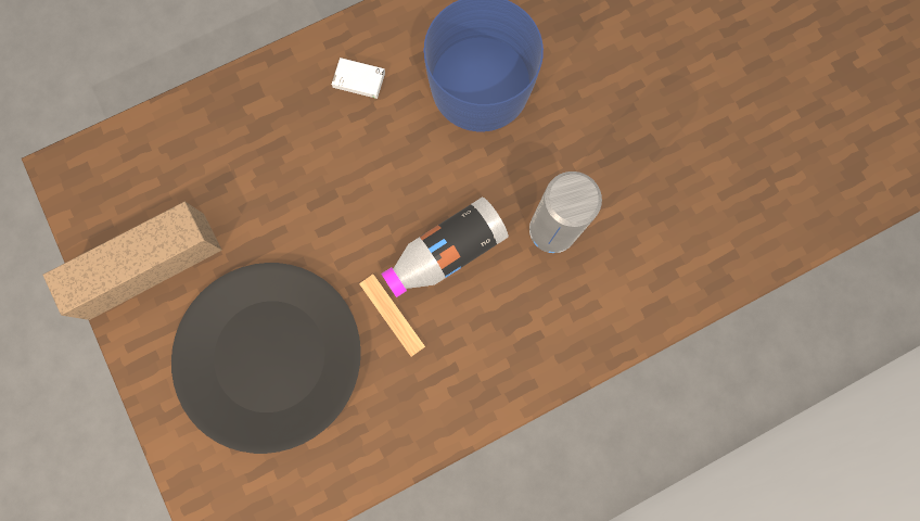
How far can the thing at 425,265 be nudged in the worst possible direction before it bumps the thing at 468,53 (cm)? 8.4 cm
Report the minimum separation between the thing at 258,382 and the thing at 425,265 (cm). 4.8 cm
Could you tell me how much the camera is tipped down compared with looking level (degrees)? 80 deg
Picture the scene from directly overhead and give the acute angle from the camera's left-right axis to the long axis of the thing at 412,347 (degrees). 54 deg
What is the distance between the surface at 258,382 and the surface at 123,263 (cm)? 18.4 cm
